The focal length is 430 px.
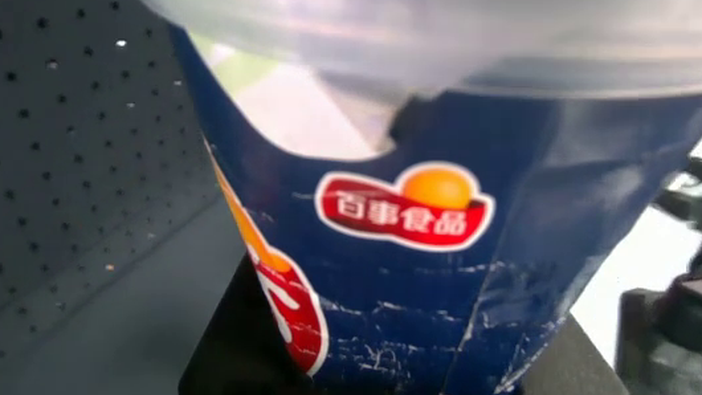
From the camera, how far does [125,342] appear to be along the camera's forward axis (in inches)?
13.29

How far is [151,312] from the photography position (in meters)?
0.36

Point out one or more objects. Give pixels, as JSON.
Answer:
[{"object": "small red badge", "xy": [407, 208]}]

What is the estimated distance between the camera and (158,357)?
0.33m

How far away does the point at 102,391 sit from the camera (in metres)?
0.31
